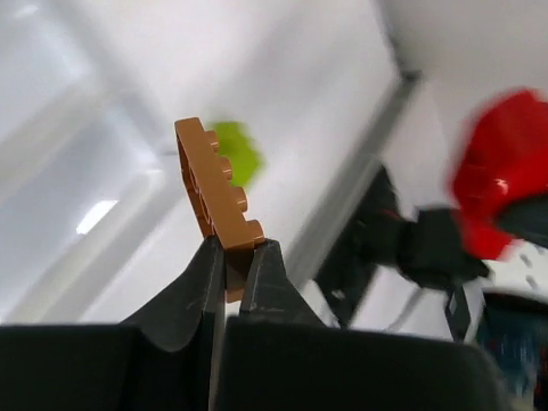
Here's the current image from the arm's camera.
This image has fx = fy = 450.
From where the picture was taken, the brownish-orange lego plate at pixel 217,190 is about 15 centimeters away.
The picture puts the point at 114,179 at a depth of 30 centimeters.
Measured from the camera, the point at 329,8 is 47 centimeters away.
